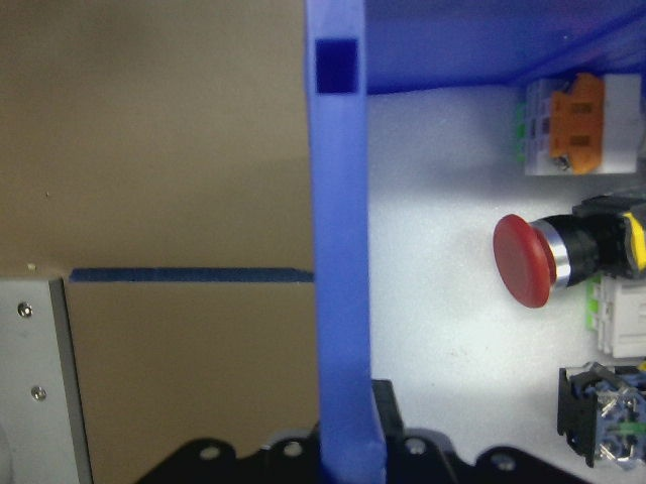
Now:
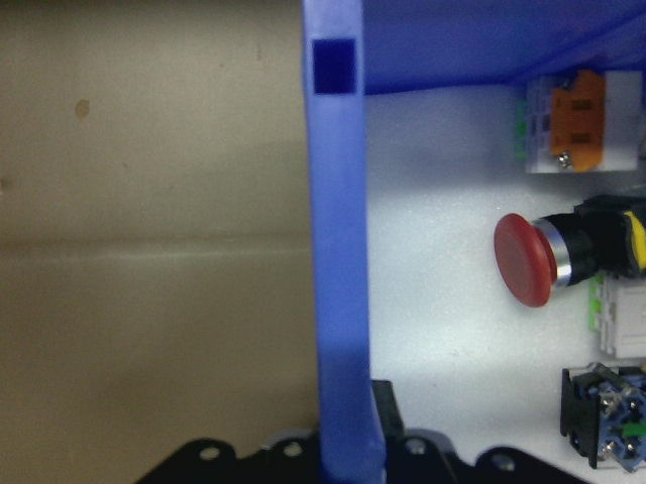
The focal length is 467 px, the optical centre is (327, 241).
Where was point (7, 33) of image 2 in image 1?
out of view
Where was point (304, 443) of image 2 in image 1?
on the gripper
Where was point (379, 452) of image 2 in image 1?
on the gripper
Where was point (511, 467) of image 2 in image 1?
on the gripper
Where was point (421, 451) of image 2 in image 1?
on the gripper
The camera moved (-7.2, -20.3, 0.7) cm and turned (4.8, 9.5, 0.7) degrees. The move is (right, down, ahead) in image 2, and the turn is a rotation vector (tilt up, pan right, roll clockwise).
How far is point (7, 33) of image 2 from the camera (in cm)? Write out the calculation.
Match in image 1: out of view, so can't triangulate
Depth by eye ≈ 21.6 cm
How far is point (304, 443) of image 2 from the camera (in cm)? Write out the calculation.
Match in image 1: it moves with the camera, so can't triangulate
Depth by eye ≈ 11.6 cm
